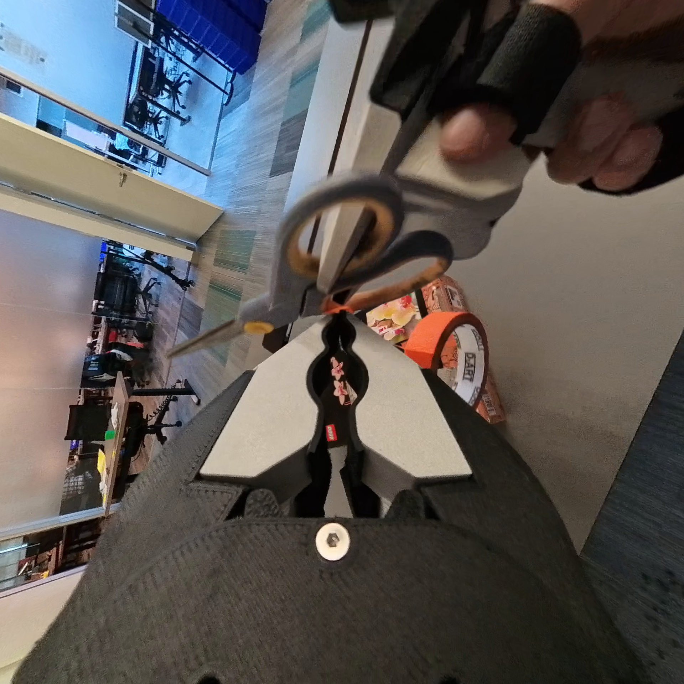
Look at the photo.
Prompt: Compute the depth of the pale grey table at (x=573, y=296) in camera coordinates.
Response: 31.0 centimetres.

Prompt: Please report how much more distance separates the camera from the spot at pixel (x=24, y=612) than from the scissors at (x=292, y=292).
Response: 332.4 centimetres.

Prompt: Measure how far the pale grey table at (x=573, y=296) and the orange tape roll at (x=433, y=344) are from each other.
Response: 20.0 centimetres.

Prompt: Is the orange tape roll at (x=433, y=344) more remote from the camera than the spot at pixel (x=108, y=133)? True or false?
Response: False.

